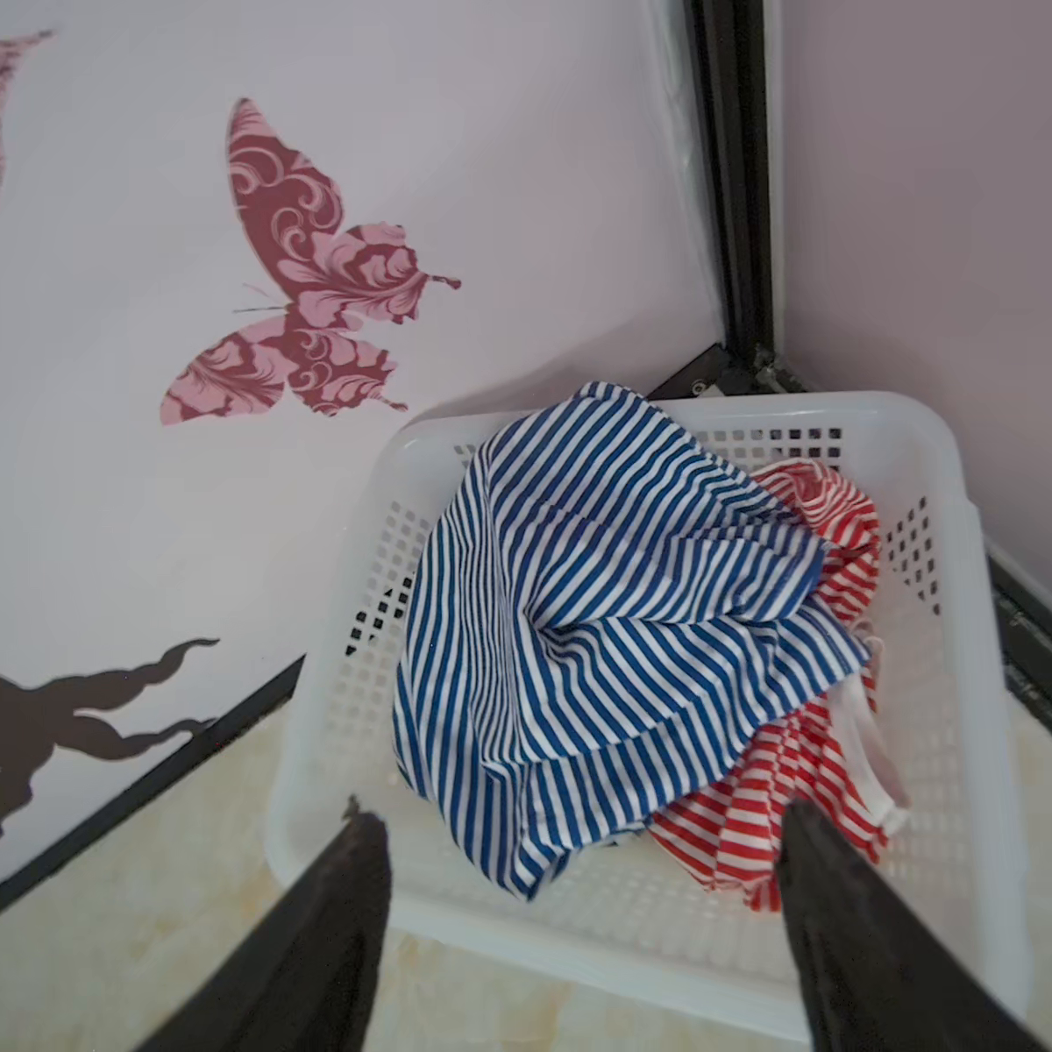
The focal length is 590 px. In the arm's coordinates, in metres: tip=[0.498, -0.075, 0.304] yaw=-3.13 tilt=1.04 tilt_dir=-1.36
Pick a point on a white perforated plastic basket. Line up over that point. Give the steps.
White perforated plastic basket: pixel (585, 939)
Going straight down, the gripper lands at: (730, 863)
Gap right in the picture ≈ -0.060 m
Gap up in the picture ≈ -0.026 m
Picture right, in the arm's axes = (cos(yaw), sin(yaw)) = (cos(-3.13), sin(-3.13)) = (-1.000, -0.012)
Picture up, in the arm's axes = (-sin(yaw), cos(yaw)) = (0.012, -1.000)
Move = gap right × picture right + gap up × picture up = -0.060 × (-1.000, -0.012) + (-0.026) × (0.012, -1.000) = (0.060, 0.027) m
Target = tip + move = (0.498, -0.075) + (0.060, 0.027) = (0.558, -0.048) m
Distance to move = √(0.060² + 0.027²) = 0.066 m
Lined up before the move (within 0.02 m)? 0.066 ≥ 0.02, so no
